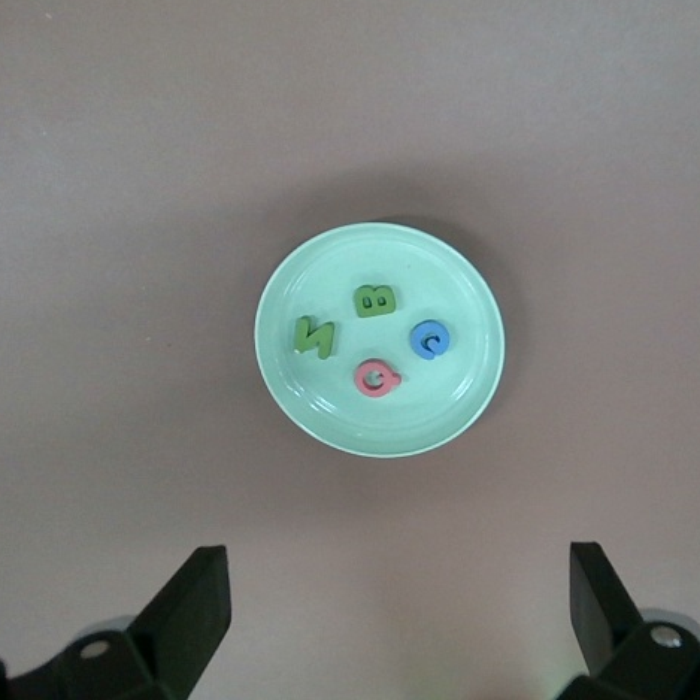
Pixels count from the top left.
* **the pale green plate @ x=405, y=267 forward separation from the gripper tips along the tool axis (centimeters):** 31
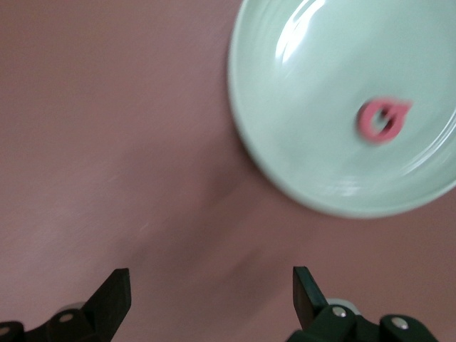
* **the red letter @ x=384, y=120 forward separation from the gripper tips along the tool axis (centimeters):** 5
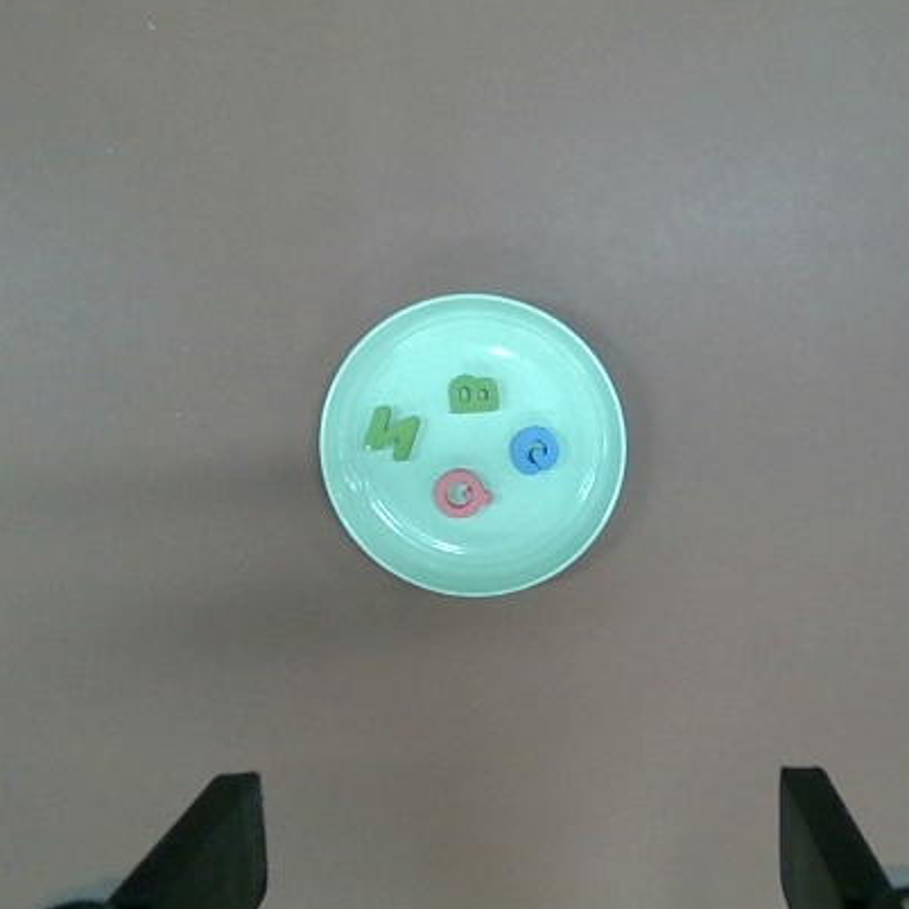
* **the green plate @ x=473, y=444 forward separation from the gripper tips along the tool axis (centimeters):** 43
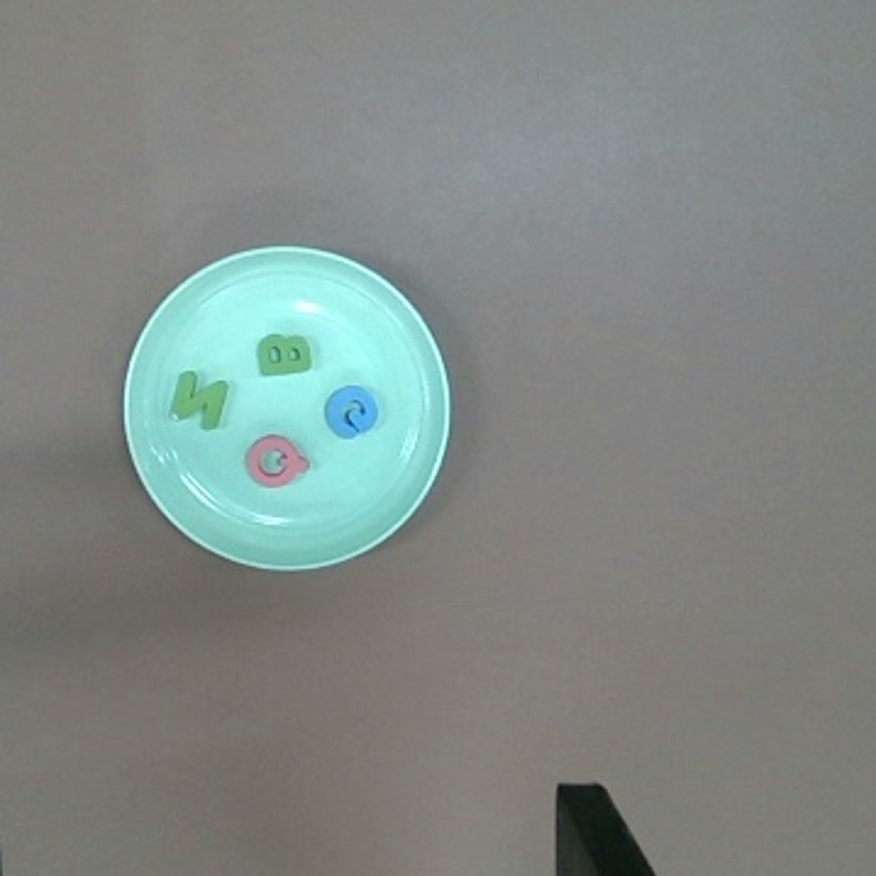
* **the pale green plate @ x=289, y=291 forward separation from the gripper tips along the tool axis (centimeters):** 43
